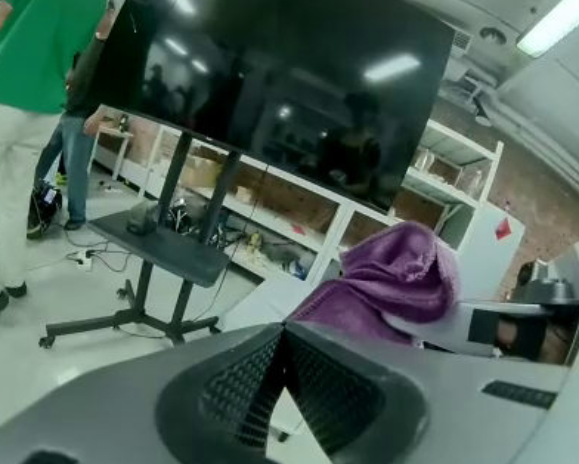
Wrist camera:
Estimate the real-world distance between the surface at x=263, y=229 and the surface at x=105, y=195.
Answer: About 200.3 centimetres
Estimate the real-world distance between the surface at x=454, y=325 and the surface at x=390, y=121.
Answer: About 67.1 centimetres
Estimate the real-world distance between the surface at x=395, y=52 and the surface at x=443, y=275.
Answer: About 77.6 centimetres
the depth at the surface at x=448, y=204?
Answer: About 202.5 centimetres
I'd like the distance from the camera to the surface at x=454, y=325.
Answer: About 10.8 centimetres
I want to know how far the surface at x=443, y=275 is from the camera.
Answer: About 10.5 centimetres
